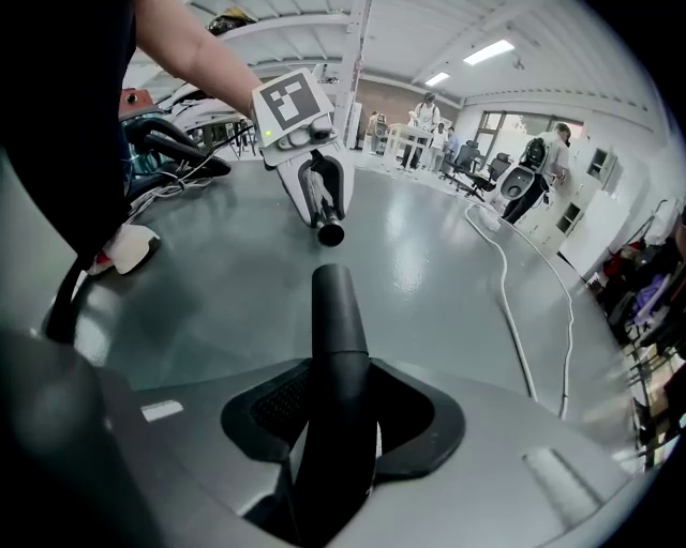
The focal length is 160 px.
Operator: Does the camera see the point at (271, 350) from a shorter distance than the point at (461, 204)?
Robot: yes
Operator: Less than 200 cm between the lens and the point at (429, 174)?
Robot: no
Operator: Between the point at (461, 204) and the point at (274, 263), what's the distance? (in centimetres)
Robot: approximately 76.9 cm
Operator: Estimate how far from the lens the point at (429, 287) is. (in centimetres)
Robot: approximately 21.5 cm
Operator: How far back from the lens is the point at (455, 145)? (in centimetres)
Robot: approximately 318.7 cm
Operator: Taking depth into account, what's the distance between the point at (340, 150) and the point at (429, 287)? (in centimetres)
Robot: approximately 23.2 cm
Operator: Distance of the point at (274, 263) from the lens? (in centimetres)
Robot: approximately 21.0 cm
